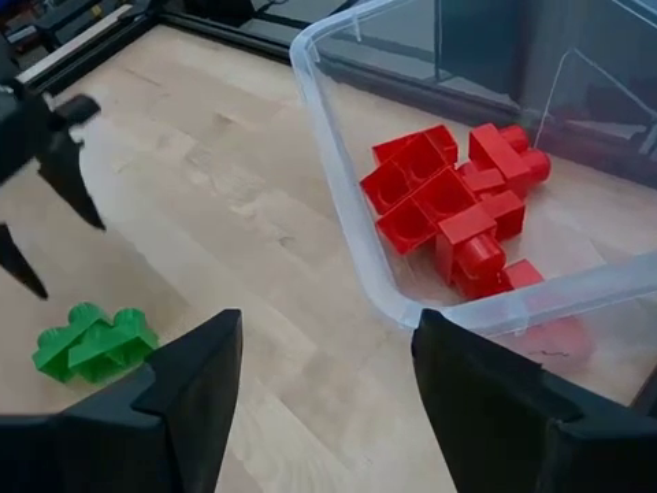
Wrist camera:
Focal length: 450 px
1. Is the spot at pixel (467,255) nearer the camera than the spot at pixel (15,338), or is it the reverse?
spot at pixel (467,255)
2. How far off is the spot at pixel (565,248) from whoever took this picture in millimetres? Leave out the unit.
328
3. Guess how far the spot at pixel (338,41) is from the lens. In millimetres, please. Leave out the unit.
317
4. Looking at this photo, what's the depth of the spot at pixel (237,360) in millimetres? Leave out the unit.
95
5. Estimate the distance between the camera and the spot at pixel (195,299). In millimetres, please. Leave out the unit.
381
